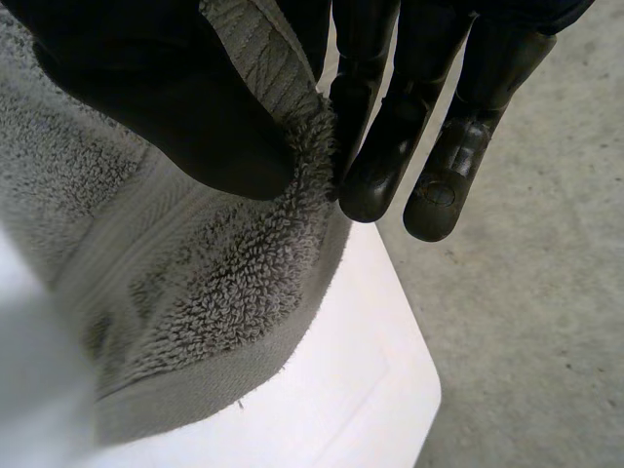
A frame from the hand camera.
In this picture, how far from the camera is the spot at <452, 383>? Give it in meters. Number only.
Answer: 0.713
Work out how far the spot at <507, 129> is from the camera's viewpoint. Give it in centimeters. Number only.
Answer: 60.5
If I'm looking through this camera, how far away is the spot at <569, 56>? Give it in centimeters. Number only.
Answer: 55.1
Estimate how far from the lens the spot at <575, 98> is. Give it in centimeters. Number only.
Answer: 55.4
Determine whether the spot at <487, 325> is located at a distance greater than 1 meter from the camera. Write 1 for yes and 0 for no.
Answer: 0
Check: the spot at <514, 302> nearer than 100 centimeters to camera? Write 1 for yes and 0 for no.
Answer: 1
